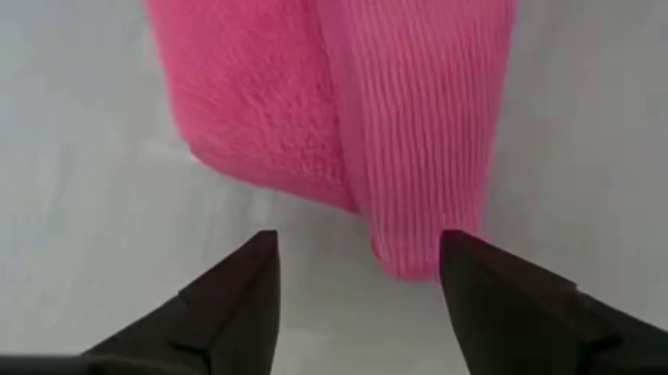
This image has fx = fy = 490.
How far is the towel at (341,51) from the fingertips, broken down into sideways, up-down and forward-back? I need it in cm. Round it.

0 centimeters to the left, 4 centimeters up and 4 centimeters forward

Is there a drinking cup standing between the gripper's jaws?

No, there isn't.

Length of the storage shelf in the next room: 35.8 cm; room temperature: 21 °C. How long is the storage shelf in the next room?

35.8 cm

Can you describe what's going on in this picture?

A bright pink piece of cloth lies on a plain pale grey surface, extending out of the top of the view. Two dark gripper jaws come in from the bottom corners, with the lower tip of the cloth close to the right one.

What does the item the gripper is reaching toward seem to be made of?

It seems to be made of soft, fuzzy fabric with a ribbed section.

